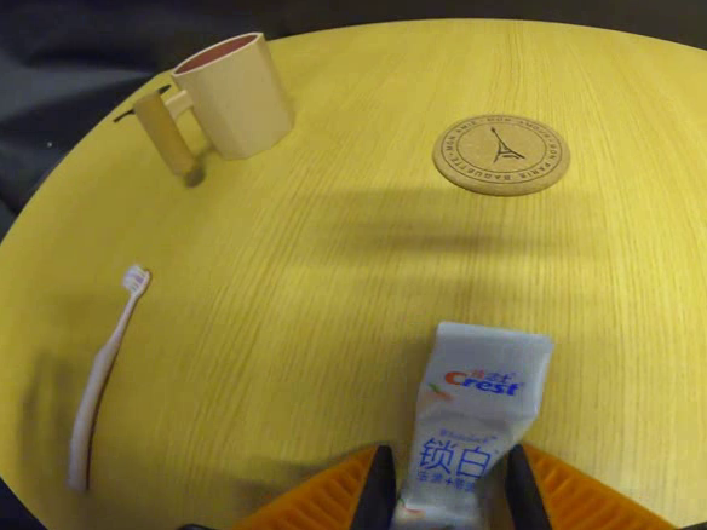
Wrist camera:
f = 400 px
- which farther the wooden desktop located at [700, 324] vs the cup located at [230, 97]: cup
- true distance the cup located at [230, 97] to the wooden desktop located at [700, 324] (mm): 336
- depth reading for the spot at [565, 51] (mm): 323
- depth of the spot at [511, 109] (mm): 266
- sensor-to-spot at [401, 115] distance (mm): 290
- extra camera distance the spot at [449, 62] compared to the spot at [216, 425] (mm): 167
